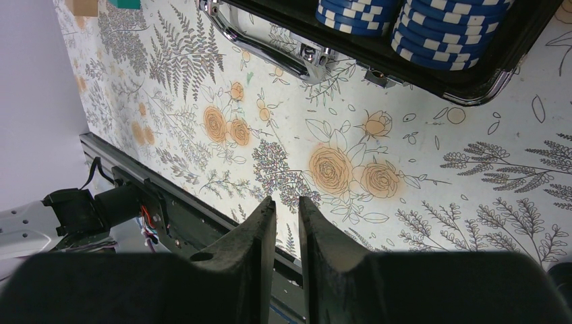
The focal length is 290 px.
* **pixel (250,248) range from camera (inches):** 3.1
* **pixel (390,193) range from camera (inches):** 7.9
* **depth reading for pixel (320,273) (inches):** 2.6
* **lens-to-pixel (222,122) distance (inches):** 11.9
